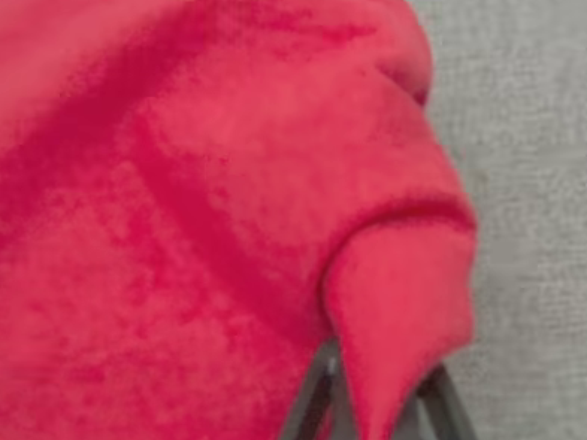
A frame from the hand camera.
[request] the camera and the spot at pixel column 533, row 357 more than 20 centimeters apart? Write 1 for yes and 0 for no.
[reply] 0
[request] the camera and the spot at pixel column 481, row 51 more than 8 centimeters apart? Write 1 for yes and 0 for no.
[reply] 1
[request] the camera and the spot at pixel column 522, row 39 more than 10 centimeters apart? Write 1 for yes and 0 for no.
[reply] 1
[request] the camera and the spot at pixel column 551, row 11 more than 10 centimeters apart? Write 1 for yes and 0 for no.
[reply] 1
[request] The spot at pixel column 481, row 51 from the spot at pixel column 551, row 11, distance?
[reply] 0.023 meters
